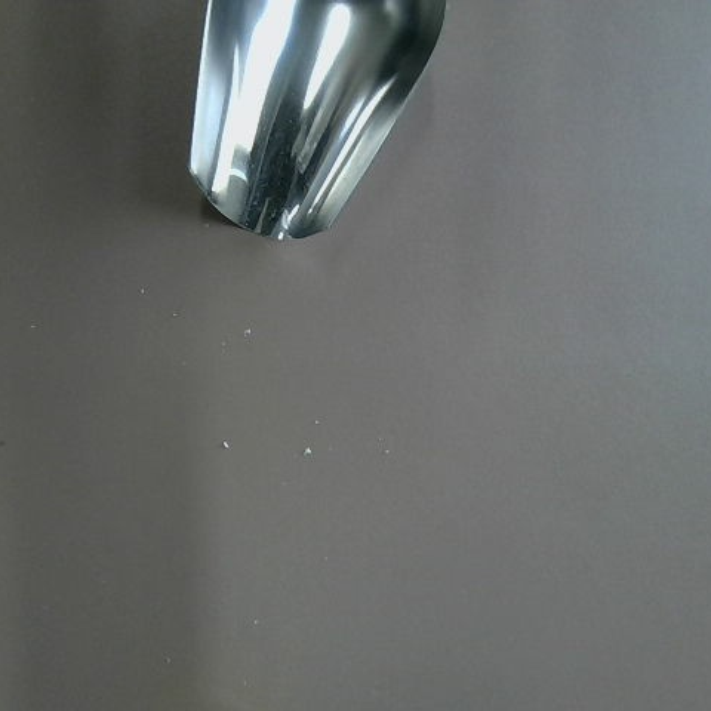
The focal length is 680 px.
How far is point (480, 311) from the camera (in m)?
0.328
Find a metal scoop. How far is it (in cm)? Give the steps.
Pixel: (305, 80)
Edges: (197, 101), (393, 123)
Span in pixels = sqrt((393 - 197)^2 + (123 - 101)^2) = 197 px
Actual span: about 8.4 cm
Depth = focal length * actual span / span in pixels = 680 * 8.4 / 197 = 29.0 cm
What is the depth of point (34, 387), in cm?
32.4
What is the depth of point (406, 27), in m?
0.288
